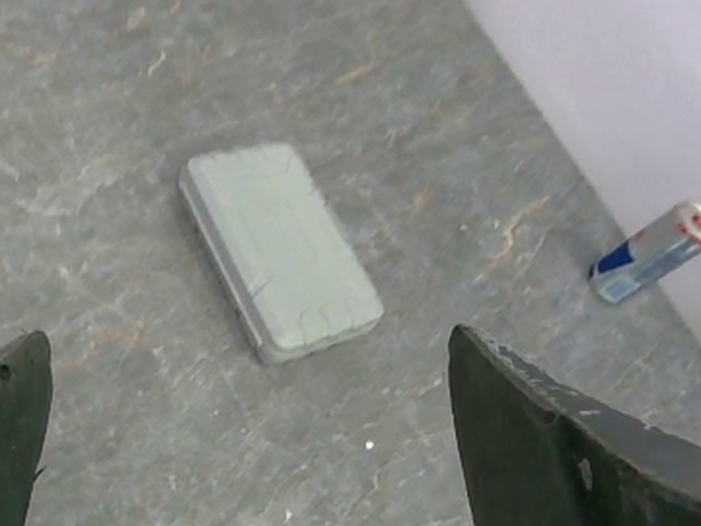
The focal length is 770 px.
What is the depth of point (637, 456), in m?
0.085
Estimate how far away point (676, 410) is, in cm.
79.6
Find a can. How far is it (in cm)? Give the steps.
Location: (678, 236)
Opposite edges: (639, 233), (667, 273)
Span in the image = √((667 − 639)² + (273 − 233)²) = 49 px
True span ≈ 5.0 cm
Depth = focal length × true span ÷ span in the image = 770 × 5.0 ÷ 49 = 78.6 cm
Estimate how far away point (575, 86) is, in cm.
98.4
